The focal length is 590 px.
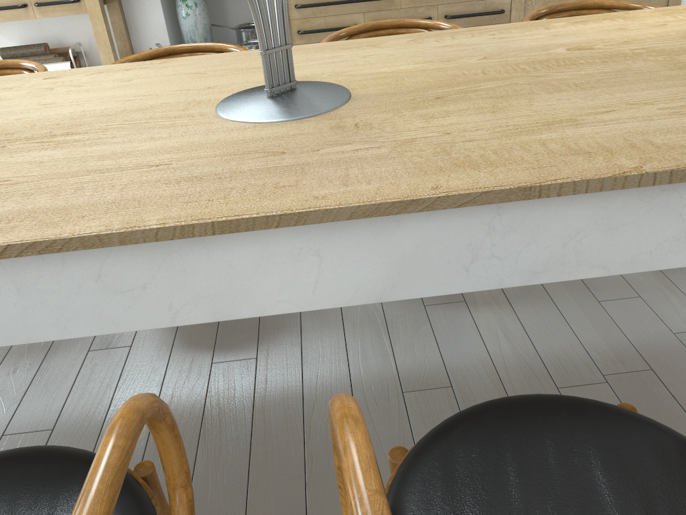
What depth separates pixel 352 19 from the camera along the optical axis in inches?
152

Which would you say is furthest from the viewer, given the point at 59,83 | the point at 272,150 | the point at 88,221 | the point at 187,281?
the point at 59,83

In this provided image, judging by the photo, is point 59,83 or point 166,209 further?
point 59,83

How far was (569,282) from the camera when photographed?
1.92 m

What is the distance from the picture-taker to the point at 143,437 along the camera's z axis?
1.50 metres

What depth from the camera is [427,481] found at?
740mm

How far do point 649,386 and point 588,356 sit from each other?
0.17m

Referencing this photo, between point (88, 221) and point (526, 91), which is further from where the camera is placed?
point (526, 91)

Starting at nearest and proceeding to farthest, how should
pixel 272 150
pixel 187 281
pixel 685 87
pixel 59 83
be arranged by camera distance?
pixel 187 281
pixel 272 150
pixel 685 87
pixel 59 83

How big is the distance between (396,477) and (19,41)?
14.9ft

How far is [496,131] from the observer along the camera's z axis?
0.92 m

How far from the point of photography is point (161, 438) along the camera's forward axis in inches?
28.2

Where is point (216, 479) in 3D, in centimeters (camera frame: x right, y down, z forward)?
(-29, 55, 137)

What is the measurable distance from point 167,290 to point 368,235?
29cm

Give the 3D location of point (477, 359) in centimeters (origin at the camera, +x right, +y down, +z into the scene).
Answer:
(37, 33, 164)

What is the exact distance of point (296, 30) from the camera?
3.87 metres

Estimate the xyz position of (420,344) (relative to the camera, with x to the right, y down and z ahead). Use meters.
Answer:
(0.22, 0.30, 1.72)

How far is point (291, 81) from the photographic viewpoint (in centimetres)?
116

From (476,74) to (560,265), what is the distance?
0.51m

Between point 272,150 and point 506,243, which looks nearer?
point 506,243

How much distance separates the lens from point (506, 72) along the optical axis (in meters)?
1.20

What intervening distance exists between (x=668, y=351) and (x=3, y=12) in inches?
158

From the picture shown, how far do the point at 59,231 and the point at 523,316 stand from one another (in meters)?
1.40
